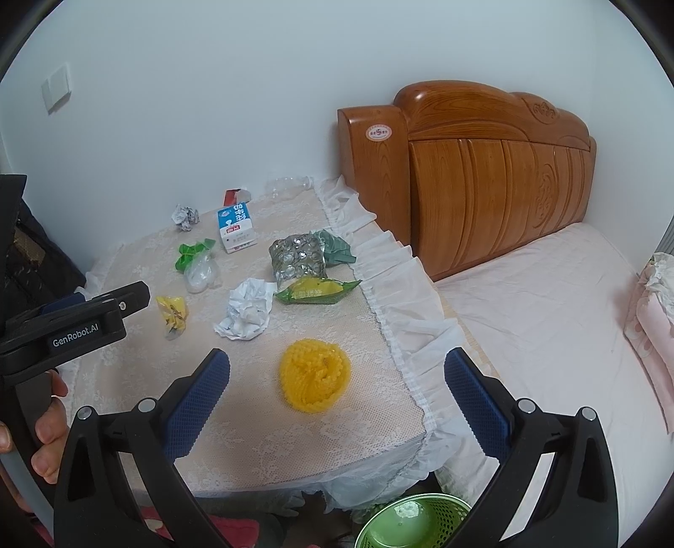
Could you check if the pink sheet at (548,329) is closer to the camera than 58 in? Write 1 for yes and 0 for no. 1
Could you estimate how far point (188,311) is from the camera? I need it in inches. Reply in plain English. Along the camera's viewing axis, point (188,311) is 14.7 in out.
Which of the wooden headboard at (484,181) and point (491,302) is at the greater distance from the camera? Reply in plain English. Between point (491,302) and the wooden headboard at (484,181), the one that lies farther from the camera is point (491,302).
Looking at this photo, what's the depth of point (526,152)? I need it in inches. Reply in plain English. The distance between the lens and point (526,152) is 23.6 in.
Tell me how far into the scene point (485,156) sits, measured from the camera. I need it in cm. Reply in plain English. Seen from the camera, point (485,156) lies at a depth of 56.8 cm.
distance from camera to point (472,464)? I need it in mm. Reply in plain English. From the viewpoint of this photo, point (472,464) is 417 mm away.
